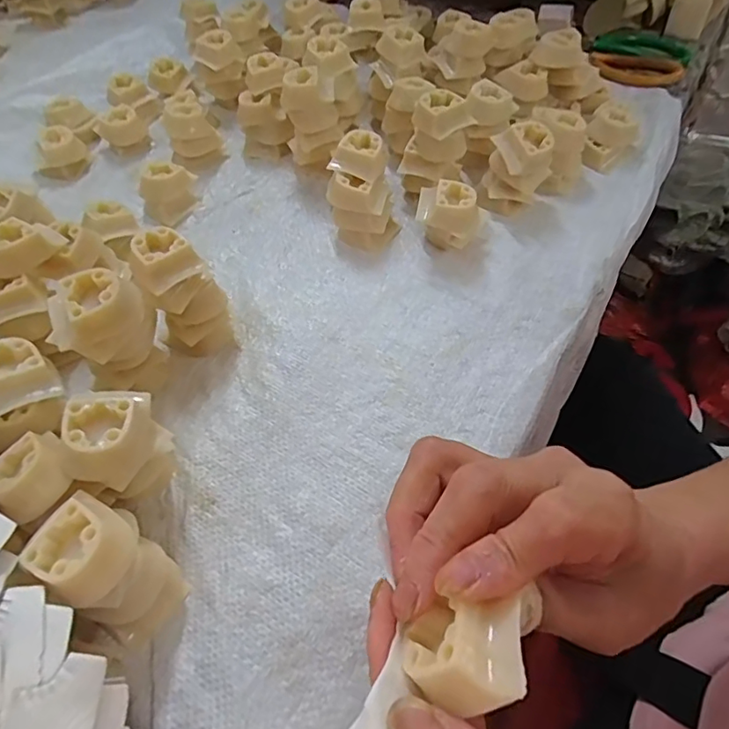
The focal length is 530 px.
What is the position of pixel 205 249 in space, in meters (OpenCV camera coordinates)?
(-0.128, -0.093, 0.429)

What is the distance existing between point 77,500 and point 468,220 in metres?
0.30

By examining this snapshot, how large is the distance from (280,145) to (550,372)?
32.5cm

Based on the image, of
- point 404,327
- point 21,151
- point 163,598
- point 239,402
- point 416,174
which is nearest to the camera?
point 163,598

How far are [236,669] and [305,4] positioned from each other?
61.2 cm

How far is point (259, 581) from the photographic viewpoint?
280 mm

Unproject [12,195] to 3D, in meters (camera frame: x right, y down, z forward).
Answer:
(-0.257, -0.124, 0.388)

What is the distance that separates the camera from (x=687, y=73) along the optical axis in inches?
21.97

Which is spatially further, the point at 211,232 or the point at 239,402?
the point at 211,232

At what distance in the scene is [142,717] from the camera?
24.9 cm

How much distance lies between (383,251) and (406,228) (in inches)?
1.26

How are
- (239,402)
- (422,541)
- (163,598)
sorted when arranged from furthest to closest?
(239,402)
(163,598)
(422,541)

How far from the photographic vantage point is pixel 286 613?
0.27 meters

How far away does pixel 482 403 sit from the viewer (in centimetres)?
34.0

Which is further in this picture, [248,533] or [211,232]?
[211,232]

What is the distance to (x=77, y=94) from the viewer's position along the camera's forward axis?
1.840ft

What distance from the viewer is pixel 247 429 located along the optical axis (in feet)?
1.09

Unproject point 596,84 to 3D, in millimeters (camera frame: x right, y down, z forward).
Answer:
(223, -269, 510)

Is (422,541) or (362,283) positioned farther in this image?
(362,283)

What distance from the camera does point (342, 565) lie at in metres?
0.28

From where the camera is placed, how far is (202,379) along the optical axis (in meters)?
0.36

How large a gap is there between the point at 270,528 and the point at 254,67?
41.1 centimetres

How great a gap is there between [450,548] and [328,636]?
13.1 centimetres
